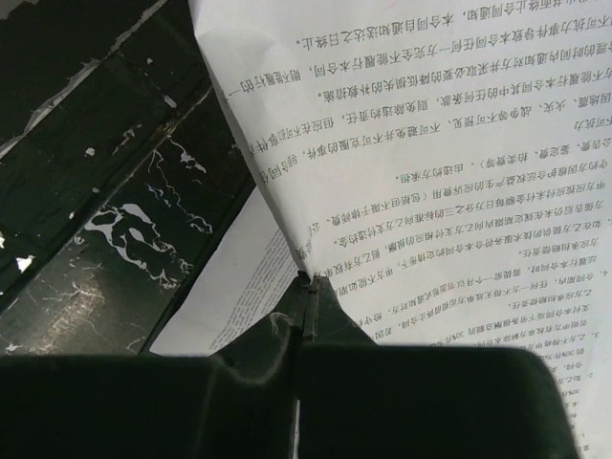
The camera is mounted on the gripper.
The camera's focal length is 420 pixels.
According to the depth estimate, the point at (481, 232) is 161 mm from the camera.
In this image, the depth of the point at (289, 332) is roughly 89 mm.
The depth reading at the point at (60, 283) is 331 mm.
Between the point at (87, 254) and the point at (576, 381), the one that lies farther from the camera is the point at (87, 254).
